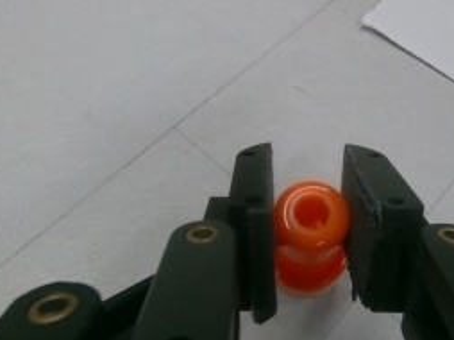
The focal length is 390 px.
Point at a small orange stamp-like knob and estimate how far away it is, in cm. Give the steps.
Pixel: (310, 215)
Edges: (311, 181), (311, 294)
Span in the image = 294 - 181 = 113 px
Physical span: about 3.3 cm
Distance = focal length * physical span / span in the image = 390 * 3.3 / 113 = 11.4 cm
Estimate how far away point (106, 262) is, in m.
0.13
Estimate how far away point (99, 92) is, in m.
0.15
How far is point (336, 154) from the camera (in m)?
0.14
